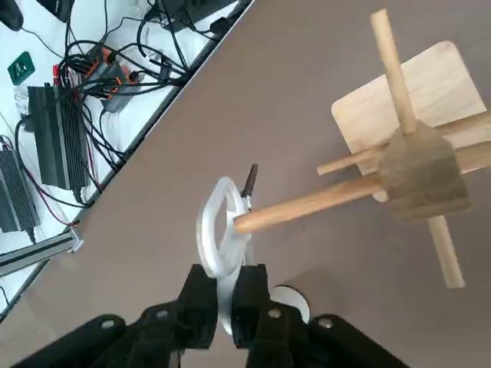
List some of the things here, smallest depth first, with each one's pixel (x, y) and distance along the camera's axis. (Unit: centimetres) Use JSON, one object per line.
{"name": "white round object", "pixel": [287, 295], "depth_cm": 54.1}
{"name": "black power adapter", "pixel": [57, 122], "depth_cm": 68.0}
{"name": "green circuit board", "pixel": [22, 67], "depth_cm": 79.7}
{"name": "black power adapter", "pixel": [18, 211], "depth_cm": 90.5}

